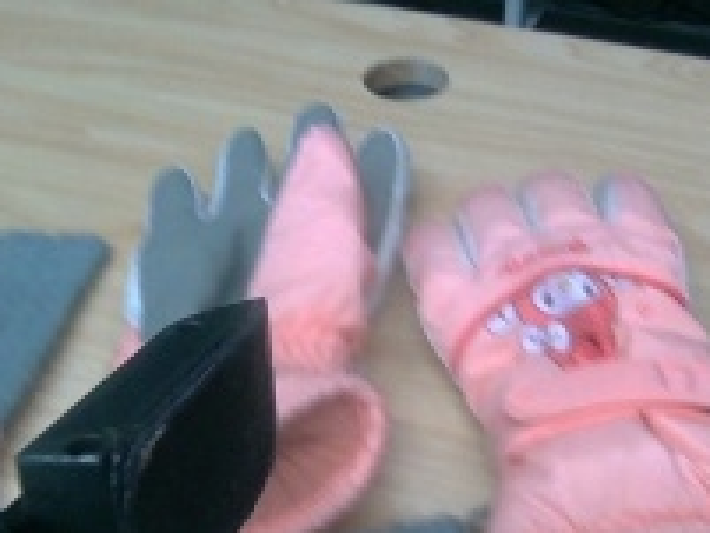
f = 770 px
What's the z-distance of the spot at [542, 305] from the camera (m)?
About 0.260m.
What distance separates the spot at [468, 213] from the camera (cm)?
About 31.5cm.
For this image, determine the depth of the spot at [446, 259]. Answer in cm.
About 29.6cm.
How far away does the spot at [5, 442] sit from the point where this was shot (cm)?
About 28.7cm.
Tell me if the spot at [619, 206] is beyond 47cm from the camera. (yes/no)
No.
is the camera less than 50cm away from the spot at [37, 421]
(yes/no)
Yes.
